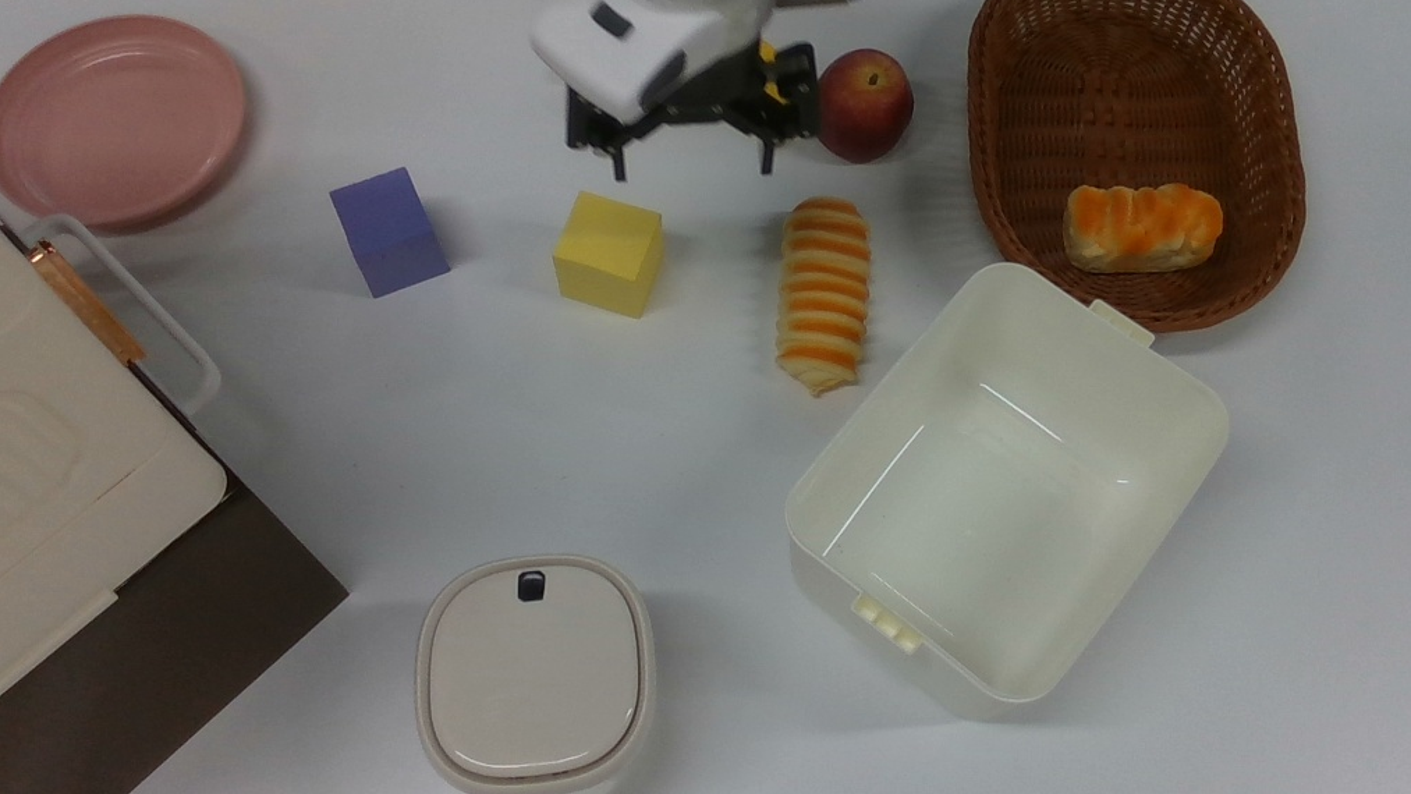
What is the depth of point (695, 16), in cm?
57.9
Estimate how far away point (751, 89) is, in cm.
70.2
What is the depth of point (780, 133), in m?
0.744
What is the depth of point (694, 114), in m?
0.720
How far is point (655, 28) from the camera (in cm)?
58.0
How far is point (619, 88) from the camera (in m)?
0.580
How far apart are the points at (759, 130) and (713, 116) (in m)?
0.028
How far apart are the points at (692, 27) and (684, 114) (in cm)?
13.9
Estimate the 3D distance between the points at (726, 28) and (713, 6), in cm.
2.3
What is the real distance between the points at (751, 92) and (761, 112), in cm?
2.7
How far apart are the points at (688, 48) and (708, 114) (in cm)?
12.8
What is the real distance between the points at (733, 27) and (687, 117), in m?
0.124
